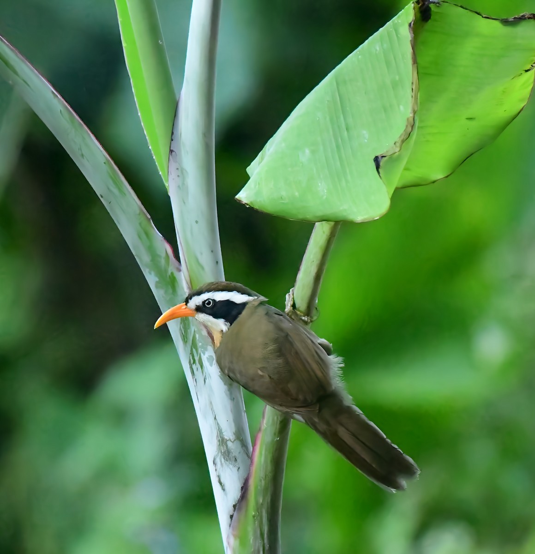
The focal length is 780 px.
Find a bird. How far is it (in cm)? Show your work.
Location: (291, 374)
Endpoints: (196, 290), (411, 478)
Apparent span = √((411 - 196)² + (478 - 290)²) = 286 px
Actual span ≈ 19.0 cm
Distance = focal length · actual span / apparent span = 780 · 19.0 / 286 = 51.8 cm
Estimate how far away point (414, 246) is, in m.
0.696
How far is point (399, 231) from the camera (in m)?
0.697
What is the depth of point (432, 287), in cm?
70.1
